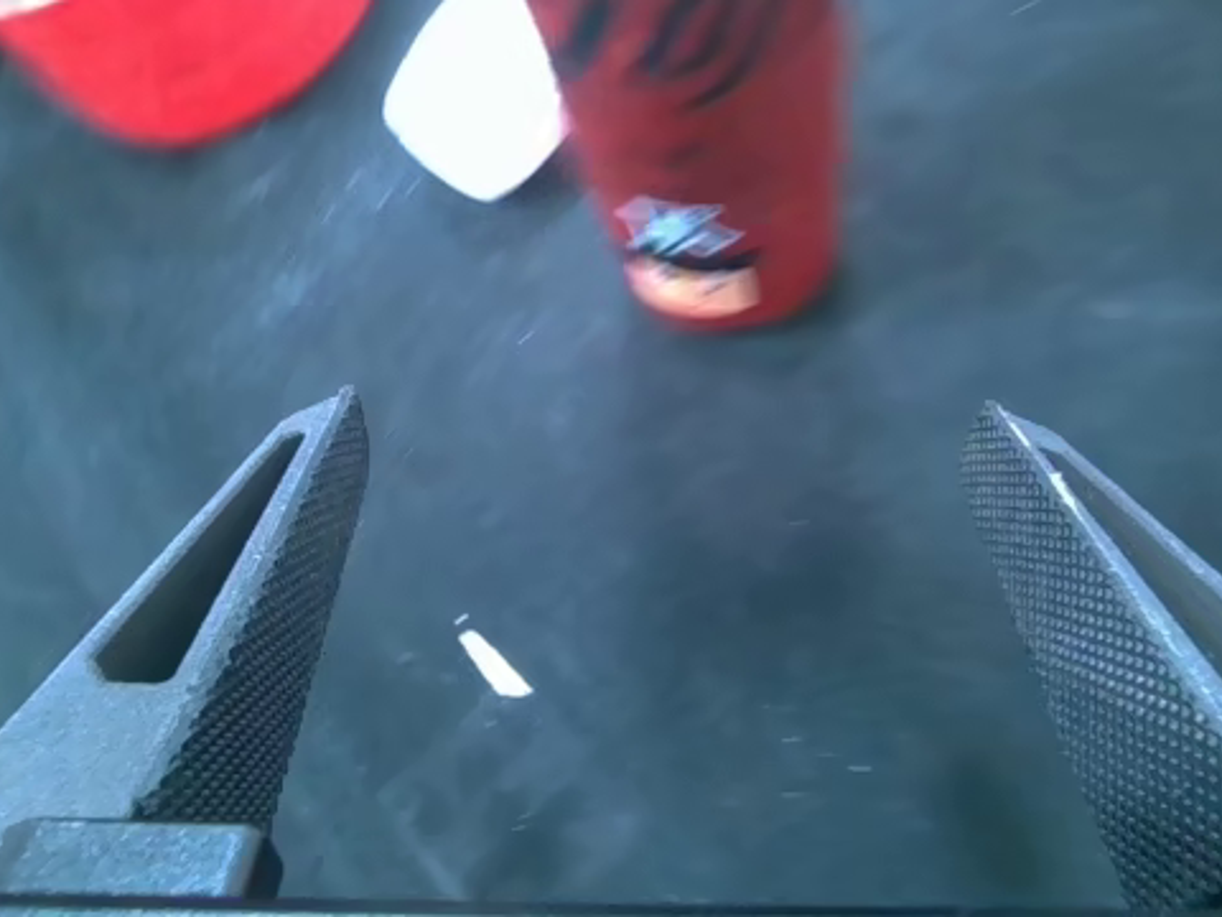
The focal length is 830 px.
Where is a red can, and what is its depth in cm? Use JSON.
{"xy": [701, 80], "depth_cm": 12.1}
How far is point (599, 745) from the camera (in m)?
0.200
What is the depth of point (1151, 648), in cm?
8.6
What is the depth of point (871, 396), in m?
0.203
